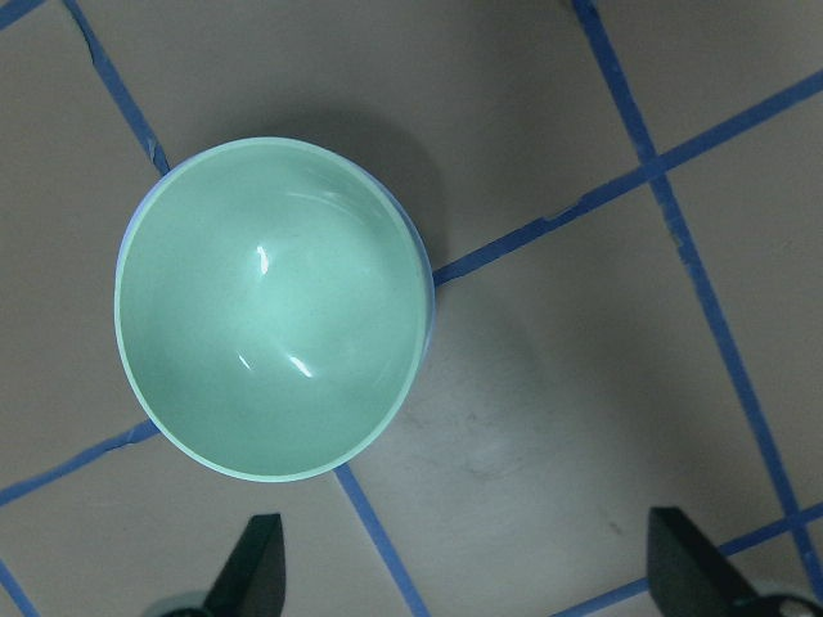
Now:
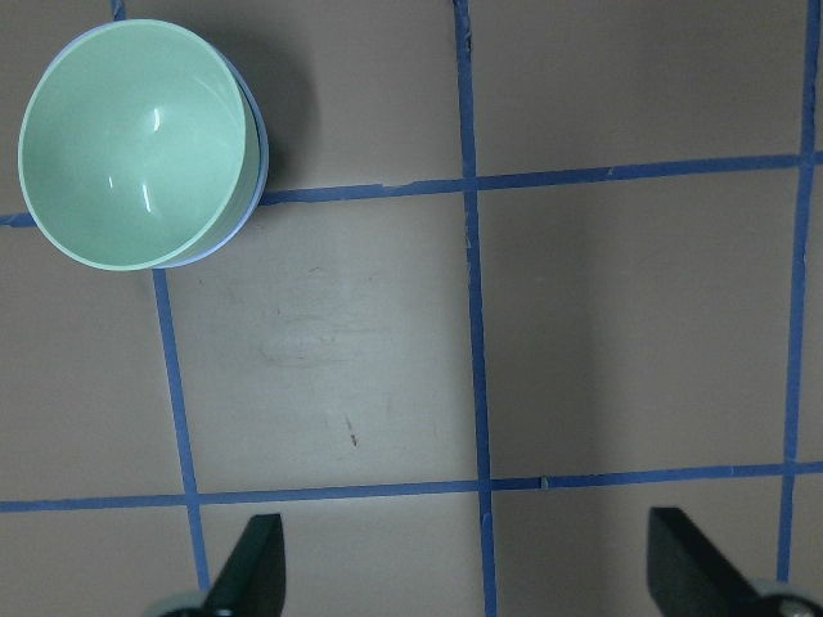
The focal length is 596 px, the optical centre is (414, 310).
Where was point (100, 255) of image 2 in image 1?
[272, 454]
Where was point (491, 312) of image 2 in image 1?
[735, 314]
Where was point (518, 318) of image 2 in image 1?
[771, 307]
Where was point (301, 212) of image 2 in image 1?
[458, 291]
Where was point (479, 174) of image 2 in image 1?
[659, 151]
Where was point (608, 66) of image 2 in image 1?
out of view
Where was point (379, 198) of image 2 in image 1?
[546, 235]
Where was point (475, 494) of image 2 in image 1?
[785, 535]
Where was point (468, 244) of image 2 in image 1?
[677, 245]
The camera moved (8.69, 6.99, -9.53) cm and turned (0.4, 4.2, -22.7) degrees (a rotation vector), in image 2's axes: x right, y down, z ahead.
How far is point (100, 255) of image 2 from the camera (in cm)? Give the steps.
In image 1: (272, 454)
Lens distortion: small
Without the rotation = (272, 454) rotated by (-0.4, -4.2, 22.7) degrees = (179, 385)
Disparity in y = 385 - 255 = 130 px
Pixels from centre = 385 - 310 = 75 px
Depth = (focal length × move down - pixels from centre × move ahead) / disparity = (596 × 6.99 - 75 × (-9.53)) / 130 = (4166.04 - (-714.75)) / 130 = 4880.79 / 130 = 37.5 cm
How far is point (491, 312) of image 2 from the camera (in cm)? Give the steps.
In image 1: (735, 314)
Lens distortion: small
Without the rotation = (735, 314) rotated by (-0.4, -4.2, 22.7) degrees = (656, 429)
Disparity in x = 656 - 491 = 165 px
Pixels from centre = 656 - 414 = 242 px
Depth = (focal length × move right - pixels from centre × move ahead) / disparity = (596 × 8.69 - 242 × (-9.53)) / 165 = (5179.24 - (-2306.26)) / 165 = 7485.5 / 165 = 45.4 cm
